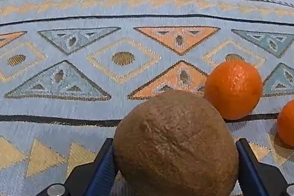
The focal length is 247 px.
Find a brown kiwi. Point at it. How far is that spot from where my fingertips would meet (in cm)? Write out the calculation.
Where the fingertips would meet: pixel (174, 146), depth ≈ 13.1 cm
Brown kiwi: pixel (175, 152), depth ≈ 9.3 cm
Forward = object depth - fingertip depth = 9.3 - 13.1 = -3.8 cm
Right of the fingertips ≈ 0.0 cm
Down from the fingertips ≈ -0.8 cm
Straight-line distance = √(forward² + right² + down²) = √((-3.8)² + 0.0² + (-0.8)²) = 3.9 cm
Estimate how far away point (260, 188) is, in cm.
7.8
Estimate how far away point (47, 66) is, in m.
0.189
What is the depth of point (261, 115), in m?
0.182
